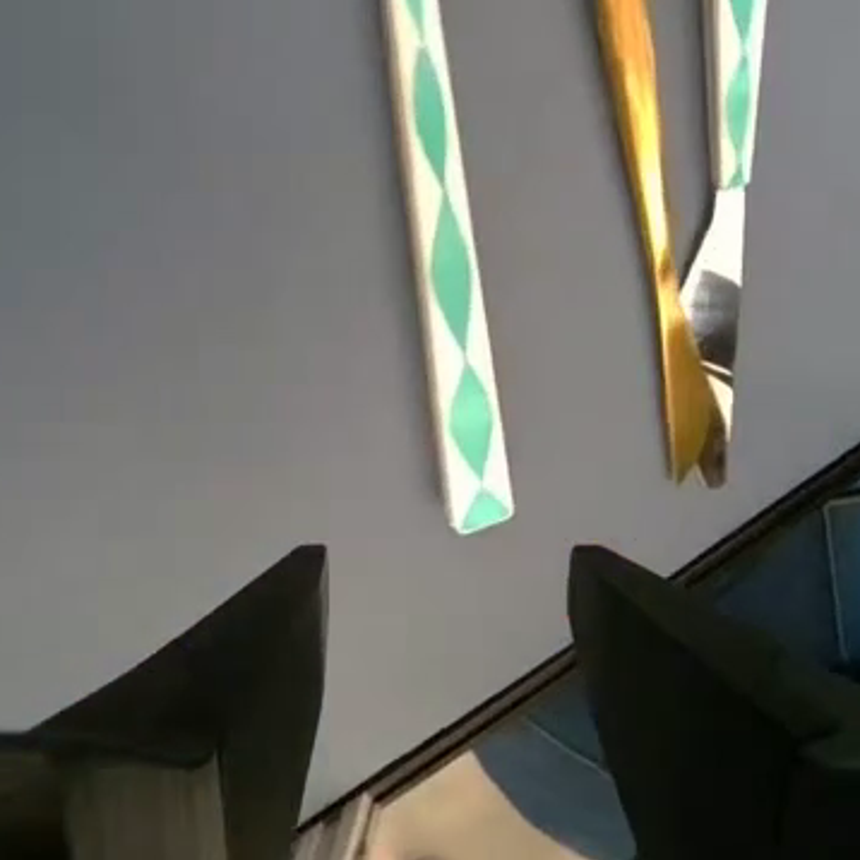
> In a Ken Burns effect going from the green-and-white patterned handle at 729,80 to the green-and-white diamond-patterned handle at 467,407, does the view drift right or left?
Left
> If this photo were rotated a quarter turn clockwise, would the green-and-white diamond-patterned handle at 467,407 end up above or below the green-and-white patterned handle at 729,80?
Above
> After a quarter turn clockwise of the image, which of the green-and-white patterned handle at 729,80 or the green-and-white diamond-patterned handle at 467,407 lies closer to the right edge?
The green-and-white patterned handle
